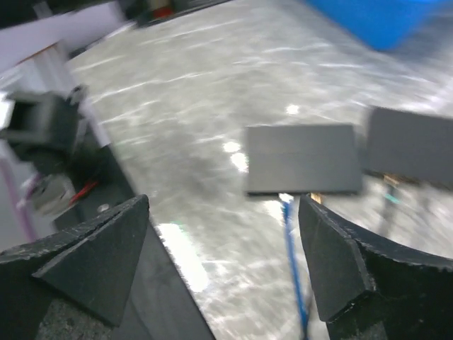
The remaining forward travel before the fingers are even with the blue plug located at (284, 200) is 13.5 cm.
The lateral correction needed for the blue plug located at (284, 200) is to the right.
